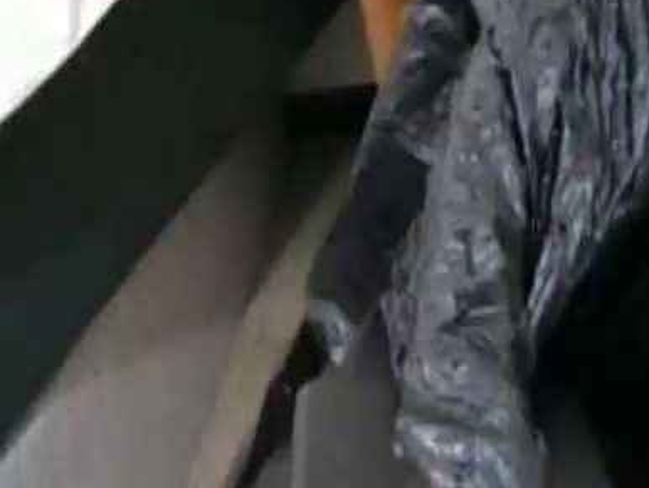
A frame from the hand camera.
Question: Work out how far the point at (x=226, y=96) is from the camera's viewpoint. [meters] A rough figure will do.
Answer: 0.64 m.

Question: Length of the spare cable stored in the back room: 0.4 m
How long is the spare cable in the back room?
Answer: 0.4 m

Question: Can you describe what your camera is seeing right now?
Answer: A blurry close-up shows crinkled, shiny dark plastic on the right, a wide dark diagonal band on the left, and greyish-beige surfaces between them.

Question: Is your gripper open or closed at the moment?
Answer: I can't tell from this view.

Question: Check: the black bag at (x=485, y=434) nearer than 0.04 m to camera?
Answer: No.

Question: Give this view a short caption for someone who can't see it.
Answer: Blurry view of wrinkled dark plastic beside a dark diagonal band.

